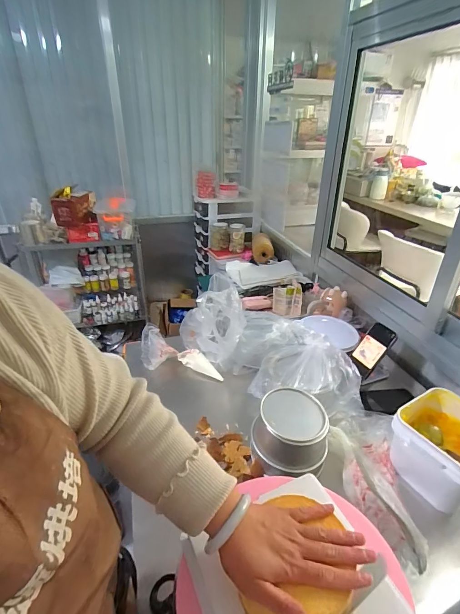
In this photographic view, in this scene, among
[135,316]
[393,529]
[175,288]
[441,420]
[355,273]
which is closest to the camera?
[393,529]

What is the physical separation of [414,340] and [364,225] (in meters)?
1.85

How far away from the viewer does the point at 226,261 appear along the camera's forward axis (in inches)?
65.56

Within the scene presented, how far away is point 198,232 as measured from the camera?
185.5cm

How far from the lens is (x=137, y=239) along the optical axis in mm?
1763

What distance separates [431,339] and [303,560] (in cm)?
73.8

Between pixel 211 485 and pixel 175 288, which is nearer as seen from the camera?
pixel 211 485

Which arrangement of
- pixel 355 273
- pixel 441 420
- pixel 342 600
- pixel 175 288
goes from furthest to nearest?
pixel 175 288 > pixel 355 273 > pixel 441 420 > pixel 342 600

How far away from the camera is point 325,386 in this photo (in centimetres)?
80.3

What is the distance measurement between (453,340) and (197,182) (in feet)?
4.58

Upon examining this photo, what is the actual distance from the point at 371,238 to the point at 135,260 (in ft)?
5.97

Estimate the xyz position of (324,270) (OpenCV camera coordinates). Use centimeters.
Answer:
(37.5, -14.4, 134.0)

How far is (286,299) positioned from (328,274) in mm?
234

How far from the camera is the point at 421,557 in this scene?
562 millimetres

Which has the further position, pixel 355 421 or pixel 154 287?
pixel 154 287

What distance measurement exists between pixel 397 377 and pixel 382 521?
453 mm

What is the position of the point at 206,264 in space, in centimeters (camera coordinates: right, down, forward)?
(-13.1, -23.1, 185.5)

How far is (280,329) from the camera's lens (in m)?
0.98

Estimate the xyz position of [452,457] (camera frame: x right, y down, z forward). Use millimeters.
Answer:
(386, 261, 584)

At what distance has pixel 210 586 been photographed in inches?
16.51

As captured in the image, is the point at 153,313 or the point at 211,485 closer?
the point at 211,485

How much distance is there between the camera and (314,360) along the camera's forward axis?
86.1 cm

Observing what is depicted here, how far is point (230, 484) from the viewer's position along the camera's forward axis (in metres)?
0.41
